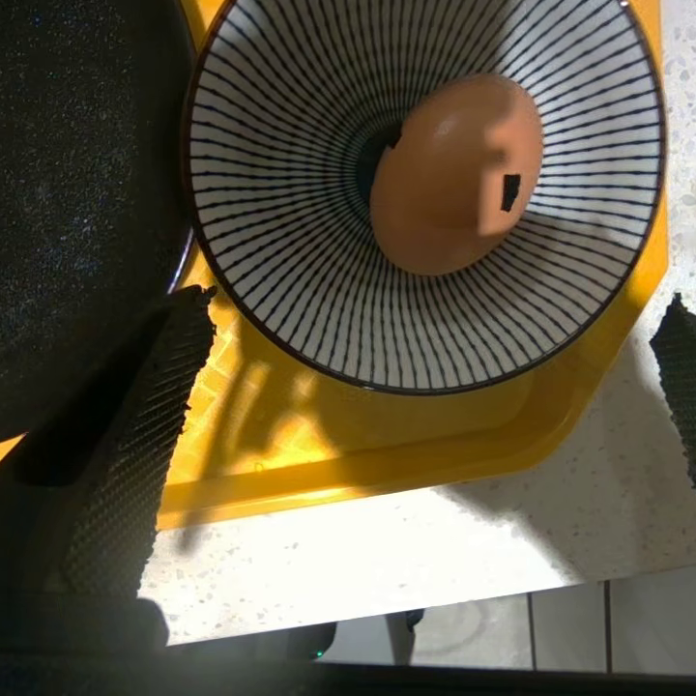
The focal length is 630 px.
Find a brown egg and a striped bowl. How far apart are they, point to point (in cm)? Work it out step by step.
Brown egg: pixel (455, 175), depth ≈ 16.3 cm
Striped bowl: pixel (294, 241), depth ≈ 17.9 cm
Difference in the image plane ≈ 4.7 cm
Depth difference = 17.9 - 16.3 = 1.6 cm
Distance = √(difference in the image plane² + depth difference²) = √(4.7² + 1.6²) = 5.0 cm
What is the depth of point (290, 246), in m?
0.178
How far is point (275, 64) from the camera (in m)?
0.159
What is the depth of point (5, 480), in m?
0.076
